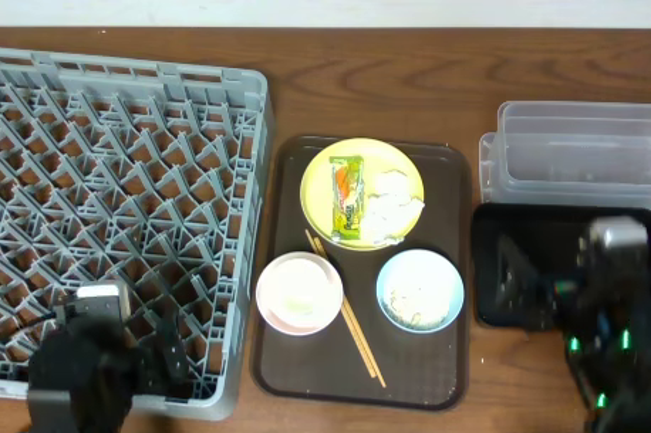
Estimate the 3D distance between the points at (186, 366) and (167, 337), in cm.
4.2
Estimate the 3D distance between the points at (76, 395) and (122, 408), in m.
0.099
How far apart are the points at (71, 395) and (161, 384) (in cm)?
15.9
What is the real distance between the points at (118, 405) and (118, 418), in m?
0.012
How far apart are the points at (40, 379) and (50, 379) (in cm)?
0.8
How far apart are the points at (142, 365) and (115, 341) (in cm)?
3.8
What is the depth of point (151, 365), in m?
0.647
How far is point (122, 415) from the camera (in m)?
0.609
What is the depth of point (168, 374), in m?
0.681
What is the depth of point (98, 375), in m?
0.538
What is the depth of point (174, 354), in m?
0.663
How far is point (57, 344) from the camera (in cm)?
54.9
